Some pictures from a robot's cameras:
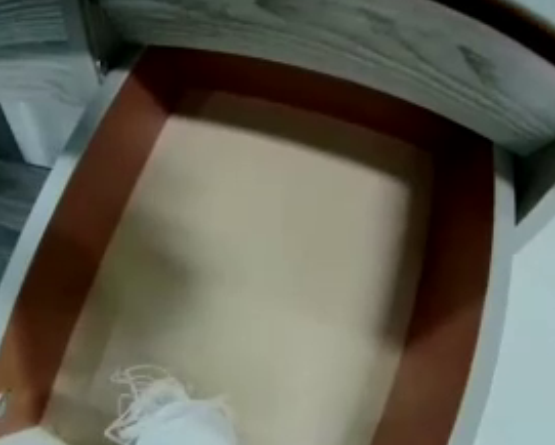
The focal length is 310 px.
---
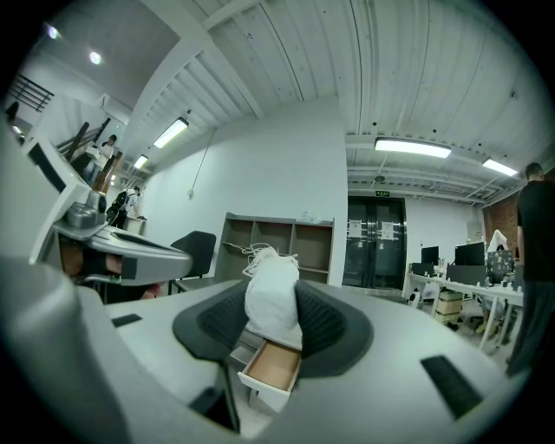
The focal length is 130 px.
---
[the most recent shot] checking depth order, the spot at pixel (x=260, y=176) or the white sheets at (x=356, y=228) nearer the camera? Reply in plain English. Looking at the spot at pixel (x=260, y=176) and the white sheets at (x=356, y=228), the camera sits closer to the spot at pixel (x=260, y=176).
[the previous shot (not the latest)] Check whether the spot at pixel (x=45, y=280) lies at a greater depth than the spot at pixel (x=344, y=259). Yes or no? No.
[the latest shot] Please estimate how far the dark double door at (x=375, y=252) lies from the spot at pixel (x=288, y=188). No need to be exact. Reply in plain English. The segment joining the dark double door at (x=375, y=252) and the spot at pixel (x=288, y=188) has a length of 3125 millimetres.
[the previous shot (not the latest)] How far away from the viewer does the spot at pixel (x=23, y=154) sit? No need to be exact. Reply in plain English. The spot at pixel (x=23, y=154) lies at roughly 638 millimetres from the camera.
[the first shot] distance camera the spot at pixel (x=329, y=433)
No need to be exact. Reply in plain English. From the lens, the spot at pixel (x=329, y=433) is about 139 millimetres away.
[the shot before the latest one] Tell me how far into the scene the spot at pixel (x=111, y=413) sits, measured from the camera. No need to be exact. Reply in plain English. The photo places the spot at pixel (x=111, y=413) at a depth of 124 millimetres.
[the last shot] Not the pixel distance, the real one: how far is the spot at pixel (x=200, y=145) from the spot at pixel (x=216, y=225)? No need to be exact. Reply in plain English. The direct distance between the spot at pixel (x=200, y=145) and the spot at pixel (x=216, y=225) works out to 1794 millimetres.
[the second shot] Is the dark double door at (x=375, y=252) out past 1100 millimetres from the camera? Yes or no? Yes.
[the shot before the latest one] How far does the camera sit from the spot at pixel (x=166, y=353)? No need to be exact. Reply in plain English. The distance between the lens and the spot at pixel (x=166, y=353) is 142 millimetres.
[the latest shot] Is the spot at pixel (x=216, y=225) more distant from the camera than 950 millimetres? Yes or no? Yes.
